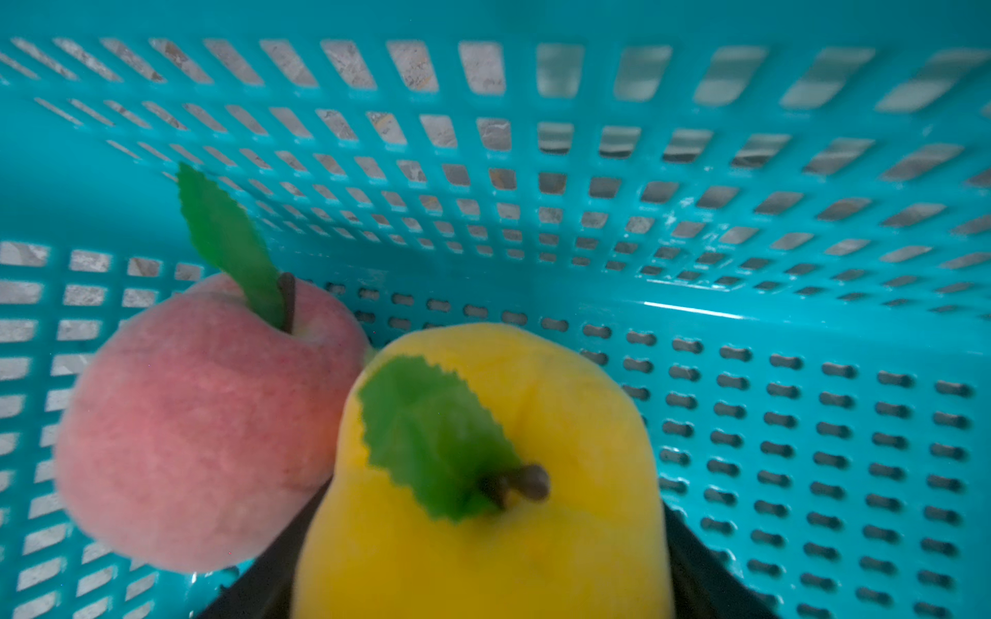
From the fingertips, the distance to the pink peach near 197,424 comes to 7 centimetres.
